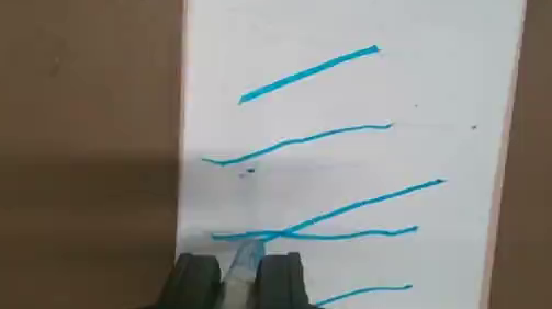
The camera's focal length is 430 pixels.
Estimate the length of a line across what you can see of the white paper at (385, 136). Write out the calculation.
Physical size: about 21.8 cm
Endpoints: (183, 110), (503, 152)
Apparent size = sqrt((503 - 183)^2 + (152 - 110)^2) = 323 px
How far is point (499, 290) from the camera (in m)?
0.309
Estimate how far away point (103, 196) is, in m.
0.259
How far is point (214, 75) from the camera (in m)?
0.258
